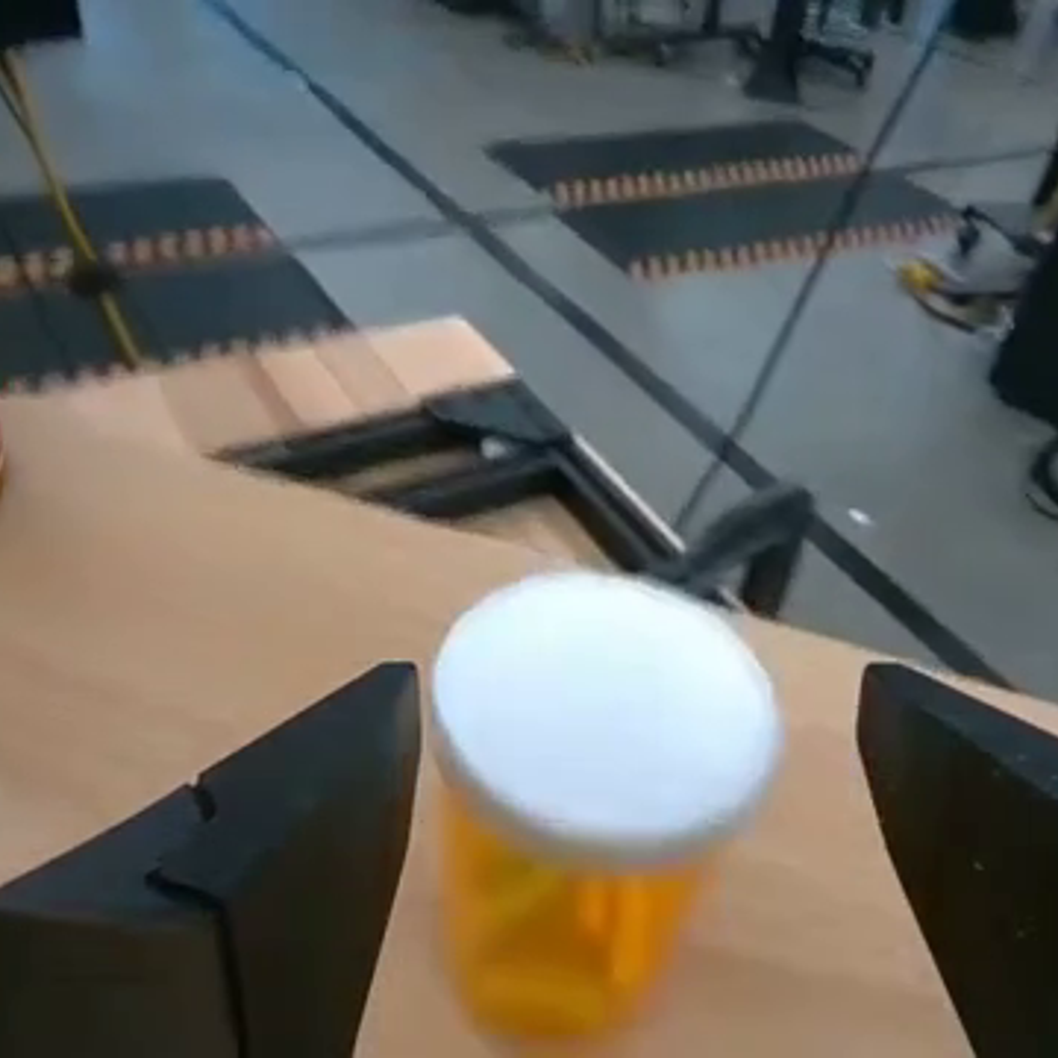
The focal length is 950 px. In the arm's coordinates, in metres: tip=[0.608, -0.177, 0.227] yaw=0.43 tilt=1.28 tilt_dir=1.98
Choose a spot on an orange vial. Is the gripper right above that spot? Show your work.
Orange vial: pixel (592, 794)
Going straight down, the gripper lands at: (642, 737)
Gap right in the picture ≈ -0.006 m
Gap up in the picture ≈ -0.008 m
Picture right, in the arm's axes = (cos(yaw), sin(yaw)) = (cos(0.43), sin(0.43)) = (0.909, 0.417)
Picture up, in the arm's axes = (-sin(yaw), cos(yaw)) = (-0.417, 0.909)
Move = gap right × picture right + gap up × picture up = -0.006 × (0.909, 0.417) + (-0.008) × (-0.417, 0.909) = (-0.002, -0.010) m
Goal = tip + move = (0.608, -0.177) + (-0.002, -0.010) = (0.606, -0.187) m
Distance to move = √((-0.002)² + (-0.010)²) = 0.010 m
Lined up (within 0.02 m)? 0.010 < 0.02, so yes
